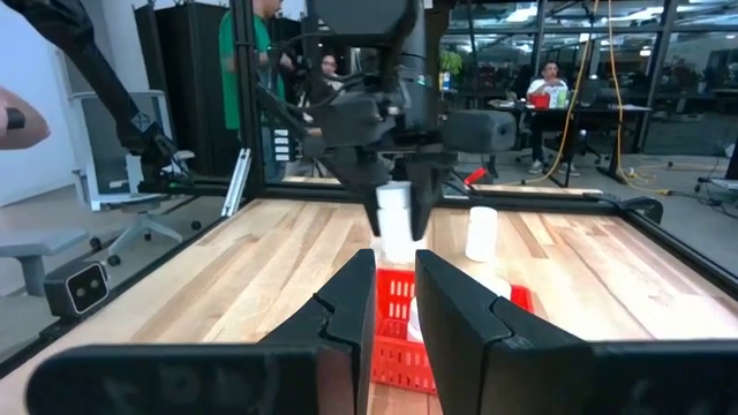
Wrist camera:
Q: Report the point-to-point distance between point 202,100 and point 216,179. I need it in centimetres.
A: I'd say 233 centimeters.
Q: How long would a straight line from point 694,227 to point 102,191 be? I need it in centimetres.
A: Around 374 centimeters.
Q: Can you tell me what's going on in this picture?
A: A robot arm holds a white object above a red basket on a wooden table, with black gripper fingers in the foreground and people in the workspace behind.
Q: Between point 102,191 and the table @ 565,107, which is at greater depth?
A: My answer is the table @ 565,107.
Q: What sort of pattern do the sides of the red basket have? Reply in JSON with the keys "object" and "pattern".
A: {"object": "red basket", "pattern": "grid of small openings"}
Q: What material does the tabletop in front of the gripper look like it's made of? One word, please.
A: Wood
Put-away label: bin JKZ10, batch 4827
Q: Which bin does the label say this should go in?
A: The label says it should go in bin JKZ10.
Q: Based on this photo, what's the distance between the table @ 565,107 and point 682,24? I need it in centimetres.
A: It comes to 153 centimeters.
